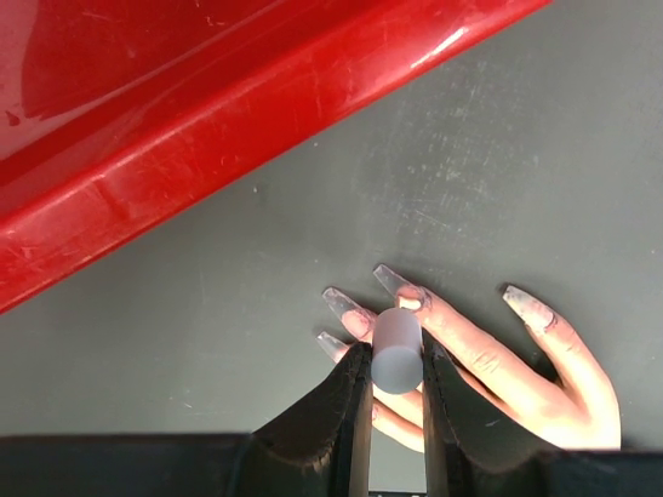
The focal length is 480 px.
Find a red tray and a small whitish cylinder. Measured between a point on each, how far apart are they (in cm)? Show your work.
Red tray: pixel (141, 103), depth ~ 12.8 cm
Small whitish cylinder: pixel (396, 340), depth ~ 13.6 cm
Gap across the image ~ 9.6 cm
Depth gap = 13.6 - 12.8 = 0.8 cm
Straight-line distance = sqrt(gap across the image**2 + depth gap**2) = sqrt(9.6**2 + 0.8**2) = 9.6 cm
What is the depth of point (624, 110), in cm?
17.9
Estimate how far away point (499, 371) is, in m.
0.194
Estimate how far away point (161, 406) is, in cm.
19.8
